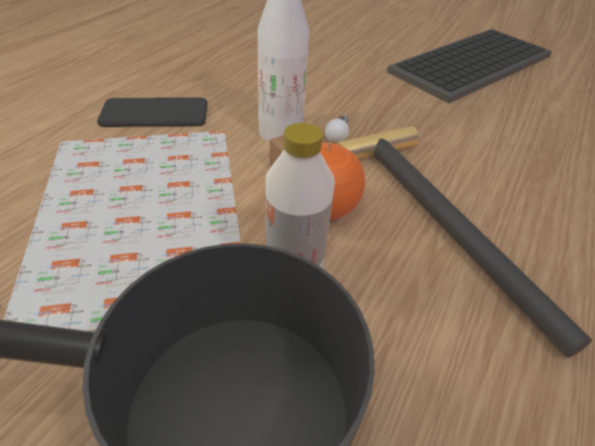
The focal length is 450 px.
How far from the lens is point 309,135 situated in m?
0.342

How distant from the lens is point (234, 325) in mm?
385

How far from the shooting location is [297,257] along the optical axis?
323 millimetres

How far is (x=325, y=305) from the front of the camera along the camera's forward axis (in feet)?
1.085

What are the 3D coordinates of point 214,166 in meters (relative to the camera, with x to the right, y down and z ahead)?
(-0.102, -0.069, 0.551)

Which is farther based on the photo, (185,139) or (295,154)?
(185,139)

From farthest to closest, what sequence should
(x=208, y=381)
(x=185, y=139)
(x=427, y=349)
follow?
(x=185, y=139)
(x=427, y=349)
(x=208, y=381)

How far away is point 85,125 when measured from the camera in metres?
0.605

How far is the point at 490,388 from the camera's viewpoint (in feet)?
1.181

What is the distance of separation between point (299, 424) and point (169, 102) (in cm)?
48.8

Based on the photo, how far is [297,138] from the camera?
0.339 meters

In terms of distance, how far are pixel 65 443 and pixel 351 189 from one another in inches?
12.48

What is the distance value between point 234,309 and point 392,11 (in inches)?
33.46

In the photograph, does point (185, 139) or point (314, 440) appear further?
point (185, 139)

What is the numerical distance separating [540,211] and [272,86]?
34.5 cm

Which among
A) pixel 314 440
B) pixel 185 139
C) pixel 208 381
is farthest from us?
pixel 185 139

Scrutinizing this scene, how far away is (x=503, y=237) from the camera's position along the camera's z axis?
19.14 inches

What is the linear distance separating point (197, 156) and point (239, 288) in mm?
260

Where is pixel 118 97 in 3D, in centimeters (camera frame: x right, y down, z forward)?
(-26.0, -18.2, 64.6)

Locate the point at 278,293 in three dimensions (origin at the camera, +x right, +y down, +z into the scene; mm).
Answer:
(-15, 56, 358)

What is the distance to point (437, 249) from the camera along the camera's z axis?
0.469 m

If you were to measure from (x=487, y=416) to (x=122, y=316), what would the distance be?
0.278 m
